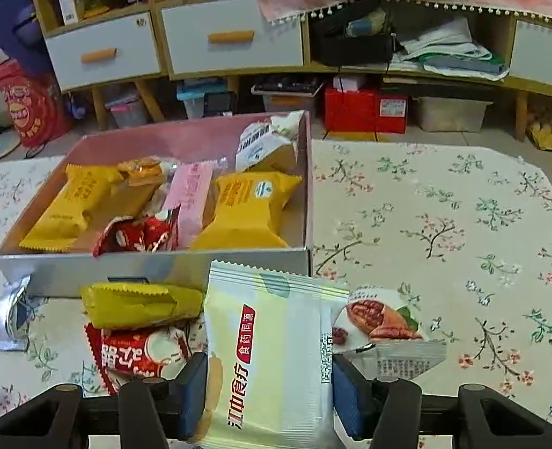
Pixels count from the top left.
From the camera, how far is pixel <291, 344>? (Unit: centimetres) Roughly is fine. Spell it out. thirteen centimetres
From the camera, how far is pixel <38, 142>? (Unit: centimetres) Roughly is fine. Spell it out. one hundred twenty-six centimetres
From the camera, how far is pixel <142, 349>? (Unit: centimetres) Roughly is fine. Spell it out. twenty centimetres
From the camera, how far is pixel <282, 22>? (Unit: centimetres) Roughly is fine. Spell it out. ninety centimetres
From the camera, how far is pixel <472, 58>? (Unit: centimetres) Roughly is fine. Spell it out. eighty-six centimetres
